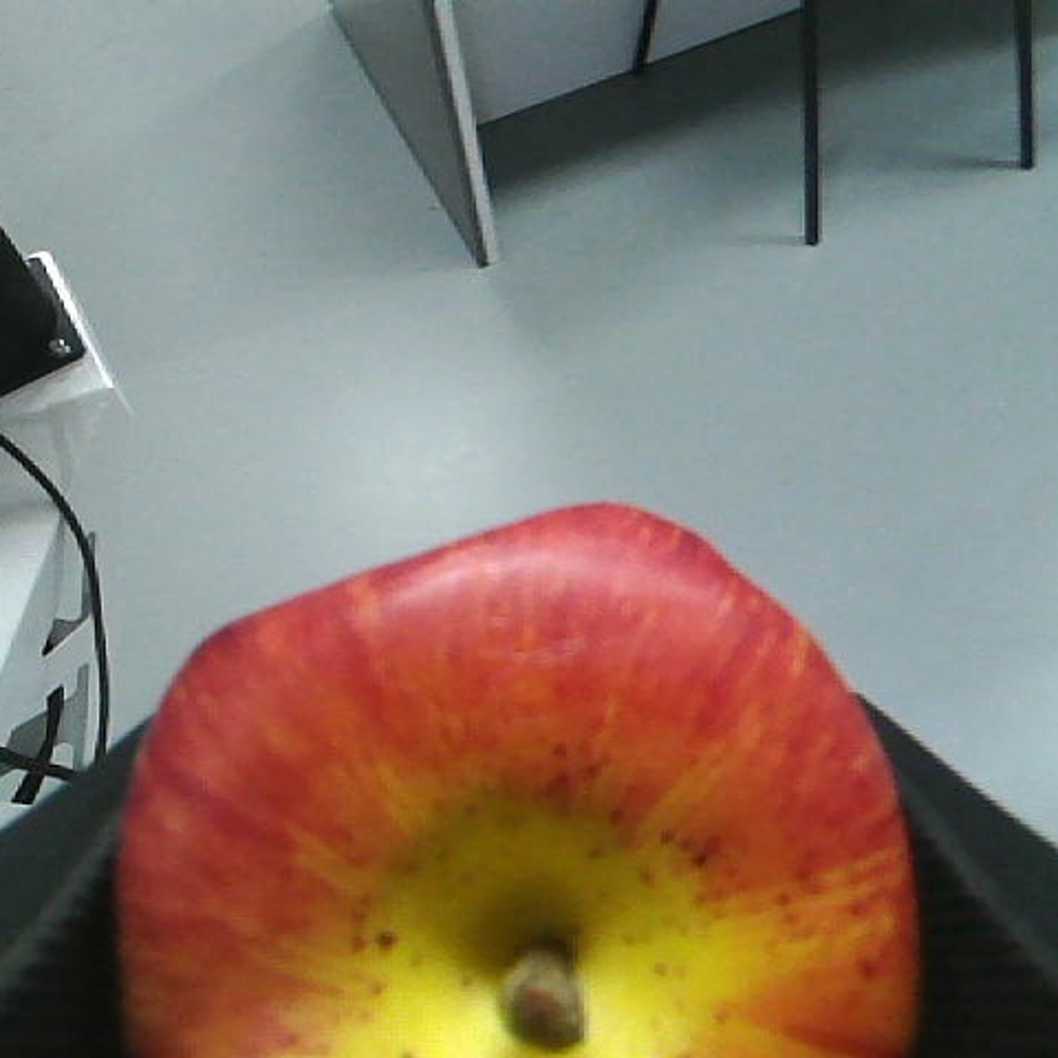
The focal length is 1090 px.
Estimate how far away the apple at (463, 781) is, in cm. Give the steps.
Physical span ≈ 6.4 cm
Opposite edges: (133, 781), (893, 781)
Apparent span = 893 - 133 = 760 px
Depth = focal length × physical span / apparent span = 1090 × 6.4 / 760 = 9.2 cm
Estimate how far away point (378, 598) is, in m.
0.092
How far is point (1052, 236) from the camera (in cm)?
154.4
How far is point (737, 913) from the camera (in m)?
0.087
